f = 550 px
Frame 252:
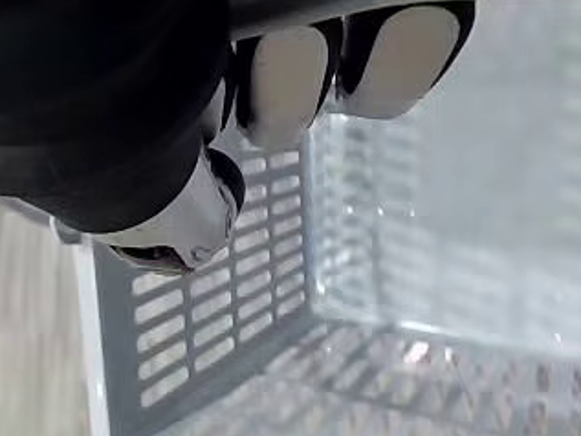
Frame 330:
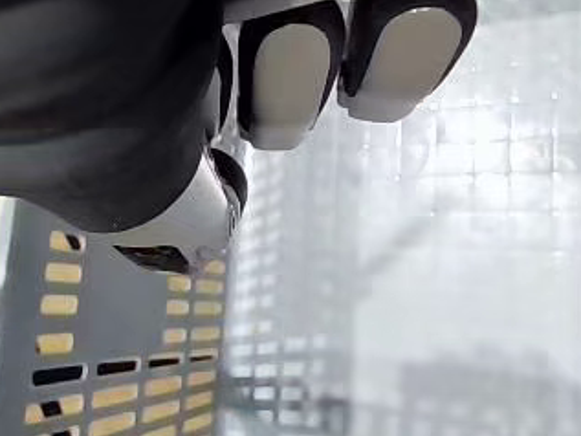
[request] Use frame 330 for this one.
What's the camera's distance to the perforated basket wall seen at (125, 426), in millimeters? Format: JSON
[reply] {"answer_mm": 267}
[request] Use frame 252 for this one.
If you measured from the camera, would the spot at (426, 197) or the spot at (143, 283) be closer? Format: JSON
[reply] {"answer": "spot at (143, 283)"}
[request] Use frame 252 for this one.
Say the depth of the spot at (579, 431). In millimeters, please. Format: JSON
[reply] {"answer_mm": 275}
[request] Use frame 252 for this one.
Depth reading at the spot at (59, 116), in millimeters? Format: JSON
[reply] {"answer_mm": 64}
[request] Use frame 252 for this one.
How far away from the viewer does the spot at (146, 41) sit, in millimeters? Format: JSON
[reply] {"answer_mm": 62}
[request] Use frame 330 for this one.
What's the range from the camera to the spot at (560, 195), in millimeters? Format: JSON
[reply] {"answer_mm": 315}
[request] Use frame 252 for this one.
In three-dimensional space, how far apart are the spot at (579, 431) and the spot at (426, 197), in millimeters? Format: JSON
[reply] {"answer_mm": 130}
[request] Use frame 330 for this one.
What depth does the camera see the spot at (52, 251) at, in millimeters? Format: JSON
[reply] {"answer_mm": 207}
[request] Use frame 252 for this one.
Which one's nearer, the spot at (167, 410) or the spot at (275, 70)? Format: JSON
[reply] {"answer": "spot at (275, 70)"}
